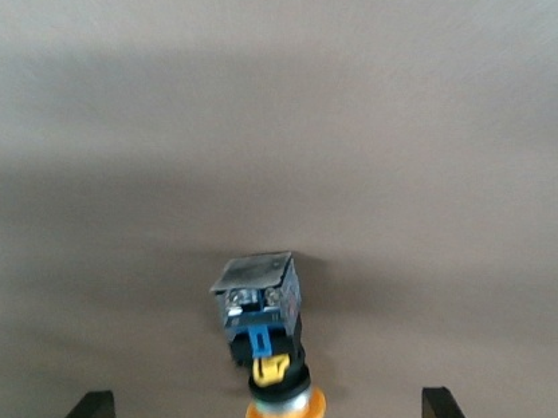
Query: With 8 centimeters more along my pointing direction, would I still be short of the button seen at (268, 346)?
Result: Nope
